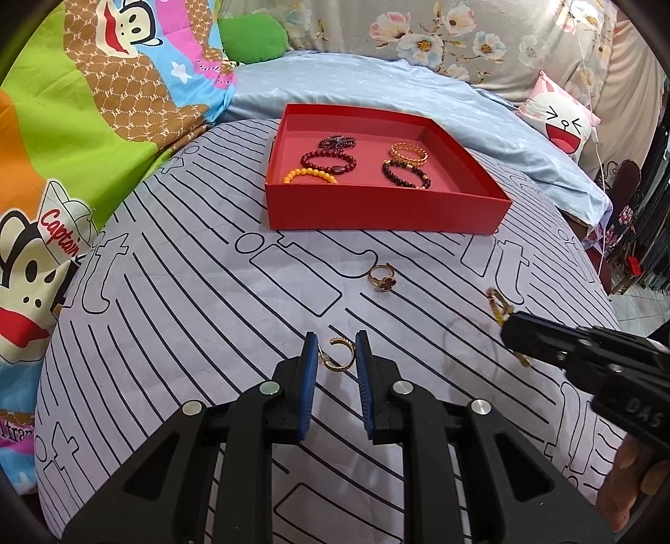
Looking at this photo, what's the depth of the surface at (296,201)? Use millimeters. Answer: Approximately 197 millimeters.
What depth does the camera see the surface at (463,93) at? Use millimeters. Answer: Maybe 725 millimeters.
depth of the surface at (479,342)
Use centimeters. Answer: Approximately 17.5 centimeters.
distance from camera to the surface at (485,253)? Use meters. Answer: Looks like 0.235 meters.
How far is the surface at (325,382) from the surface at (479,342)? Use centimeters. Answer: Estimated: 12.3 centimeters.
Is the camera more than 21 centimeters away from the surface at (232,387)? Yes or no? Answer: No.
